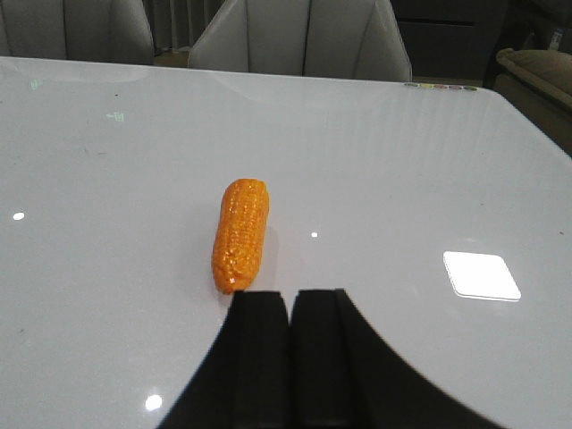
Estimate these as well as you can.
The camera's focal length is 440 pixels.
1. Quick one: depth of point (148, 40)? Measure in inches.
Point (148, 40) sits about 40.7 inches away.
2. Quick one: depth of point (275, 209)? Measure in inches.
Point (275, 209) sits about 17.8 inches away.
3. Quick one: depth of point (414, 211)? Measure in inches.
Point (414, 211) sits about 18.3 inches away.
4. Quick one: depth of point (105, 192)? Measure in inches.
Point (105, 192) sits about 18.2 inches away.
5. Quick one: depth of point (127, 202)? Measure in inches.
Point (127, 202) sits about 17.7 inches away.
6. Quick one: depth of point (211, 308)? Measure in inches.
Point (211, 308) sits about 13.0 inches away.
